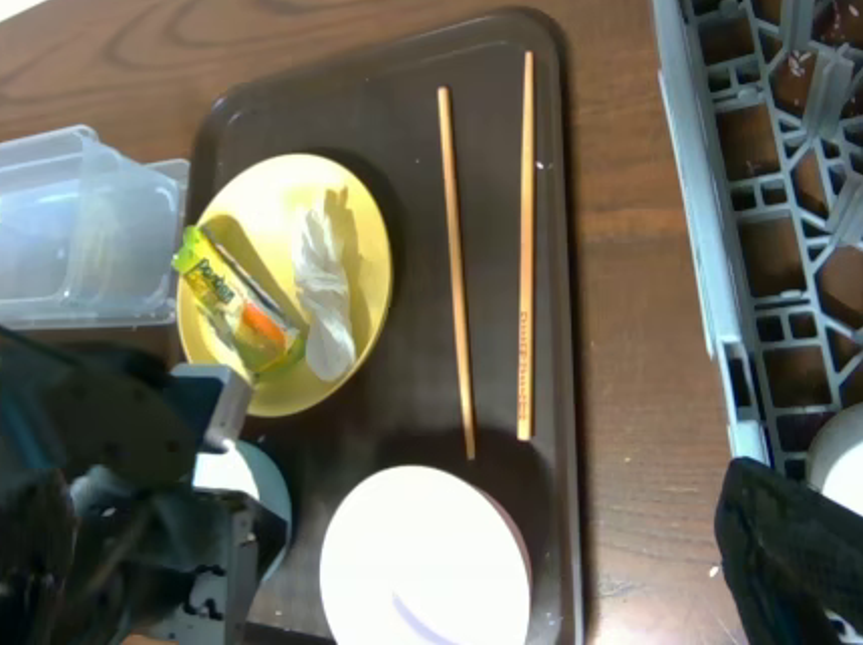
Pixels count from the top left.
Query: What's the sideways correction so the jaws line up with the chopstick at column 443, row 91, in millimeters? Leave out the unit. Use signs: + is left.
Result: -38
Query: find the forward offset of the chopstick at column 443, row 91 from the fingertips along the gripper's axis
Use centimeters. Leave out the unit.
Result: 38
